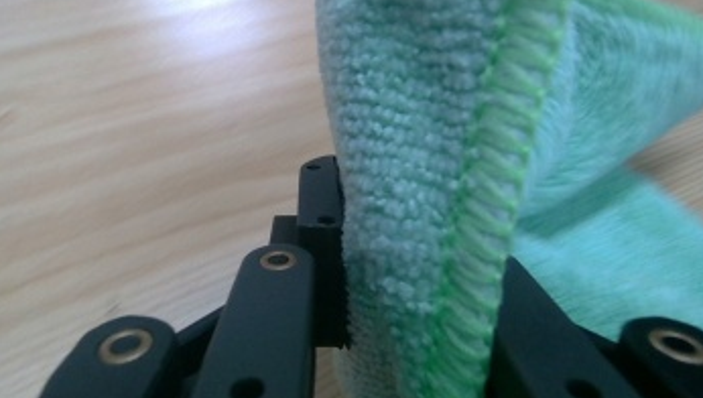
[INFO] the surface at (366, 102) distance to camera: 7.4cm
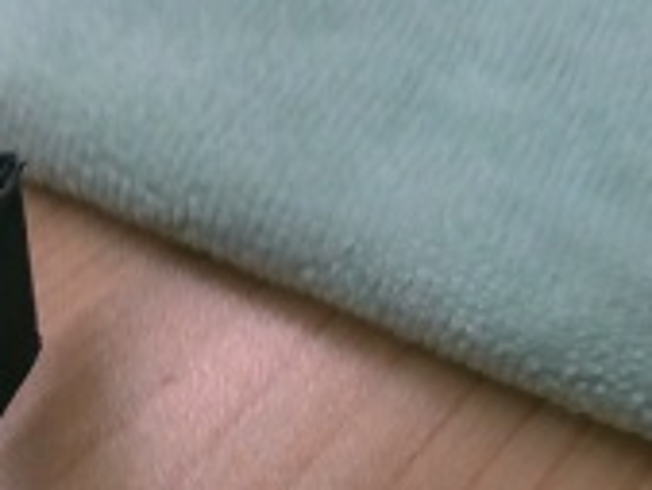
[INFO] the surface at (140, 268) distance to camera: 11.8cm
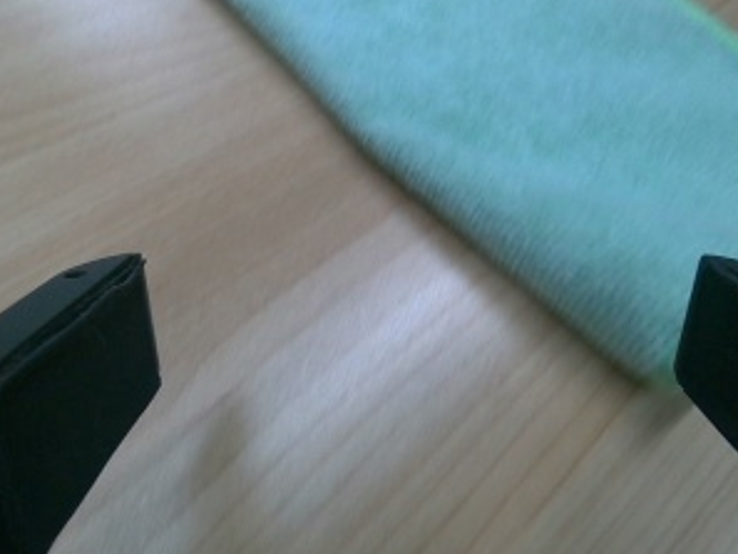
[INFO] the surface at (38, 463) distance to camera: 6.2cm
